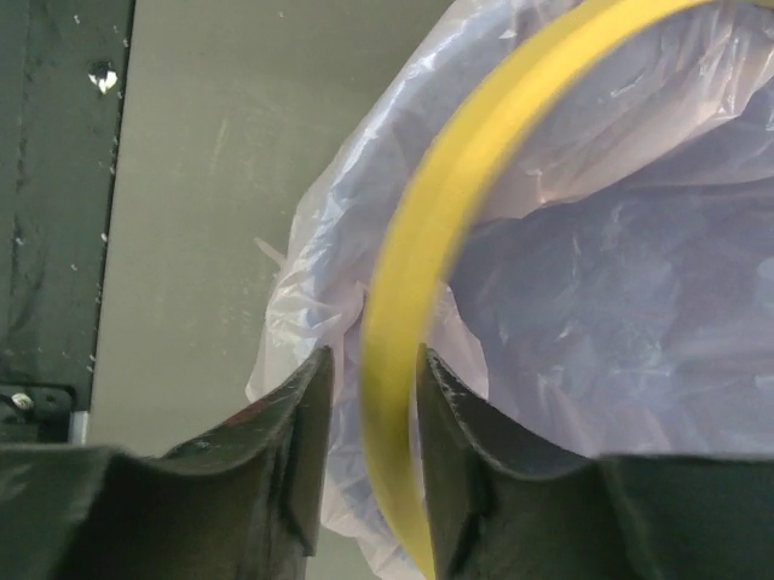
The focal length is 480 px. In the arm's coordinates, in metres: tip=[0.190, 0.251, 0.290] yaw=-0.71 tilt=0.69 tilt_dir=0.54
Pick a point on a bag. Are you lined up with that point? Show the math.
Bag: at (619, 302)
Going straight down, the gripper lands at: (375, 358)
Gap right in the picture ~ 0.182 m
Gap up in the picture ~ -0.015 m, ignoring height (the point only appears above the landing spot because of the viewpoint)
Picture right, in the arm's axes = (cos(yaw), sin(yaw)) = (cos(-0.71), sin(-0.71)) = (0.758, -0.652)
Picture up, in the arm's axes = (-sin(yaw), cos(yaw)) = (0.652, 0.758)
Move = gap right * picture right + gap up * picture up = 0.182 * (0.758, -0.652) + (-0.015) * (0.652, 0.758) = (0.128, -0.130) m
New position = tip + move = (0.190, 0.251) + (0.128, -0.130) = (0.318, 0.121) m
Distance to move = sqrt(0.128**2 + (-0.130)**2) = 0.182 m
Lined up (within 0.02 m)? 0.182 >= 0.02, so no
